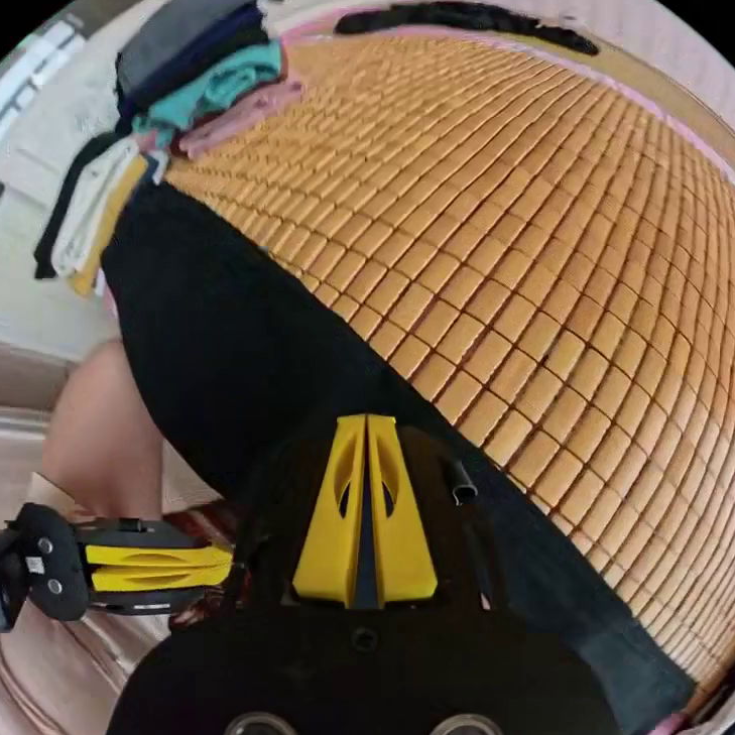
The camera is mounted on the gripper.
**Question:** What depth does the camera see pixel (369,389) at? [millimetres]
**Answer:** approximately 220 mm

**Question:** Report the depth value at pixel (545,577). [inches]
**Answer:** approximately 5.7 in

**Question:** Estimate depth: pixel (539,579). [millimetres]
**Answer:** approximately 145 mm

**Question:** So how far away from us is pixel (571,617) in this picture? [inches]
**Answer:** approximately 5.0 in

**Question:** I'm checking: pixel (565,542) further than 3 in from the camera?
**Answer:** yes

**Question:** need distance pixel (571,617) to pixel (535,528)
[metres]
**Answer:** approximately 0.093 m

